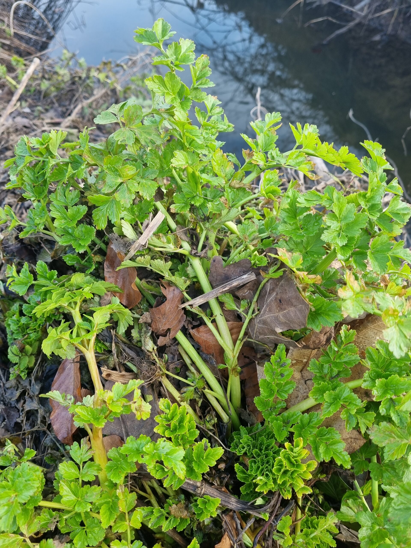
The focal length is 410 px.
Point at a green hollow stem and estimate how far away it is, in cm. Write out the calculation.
Location: (215, 311)
Edge pixels: (158, 201), (235, 427)
Apparent span = sqrt((235 - 158)^2 + (427 - 201)^2) = 239 px
True span: about 24.5 cm
Depth = focal length * true span / apparent span = 410 * 24.5 / 239 = 42.0 cm
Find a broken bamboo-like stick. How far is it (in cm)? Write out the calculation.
Location: (220, 290)
Edge pixels: (178, 307), (255, 274)
Apparent span = sqrt((255 - 178)^2 + (307 - 274)^2) = 84 px
True span: about 8.5 cm
Depth = focal length * true span / apparent span = 410 * 8.5 / 84 = 41.5 cm
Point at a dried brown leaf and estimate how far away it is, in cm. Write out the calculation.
Location: (66, 387)
Edge pixels: (61, 440), (76, 354)
Apparent span = sqrt((76 - 61)^2 + (440 - 354)^2) = 87 px
True span: about 9.2 cm
Depth = focal length * true span / apparent span = 410 * 9.2 / 87 = 43.4 cm
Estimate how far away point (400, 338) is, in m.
0.309
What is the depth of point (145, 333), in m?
0.420
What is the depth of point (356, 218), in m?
0.361
